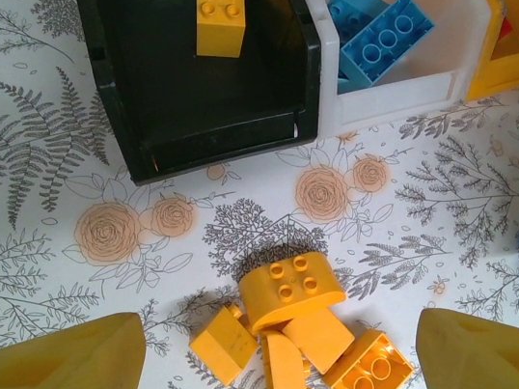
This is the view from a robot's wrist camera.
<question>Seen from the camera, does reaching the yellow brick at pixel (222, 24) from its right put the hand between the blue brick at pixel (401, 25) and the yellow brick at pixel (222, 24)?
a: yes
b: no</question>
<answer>a: yes</answer>
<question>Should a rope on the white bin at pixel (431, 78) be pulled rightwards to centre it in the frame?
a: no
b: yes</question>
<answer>a: no</answer>
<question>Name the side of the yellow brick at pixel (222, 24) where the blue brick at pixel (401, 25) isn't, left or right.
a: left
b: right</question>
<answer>a: left</answer>
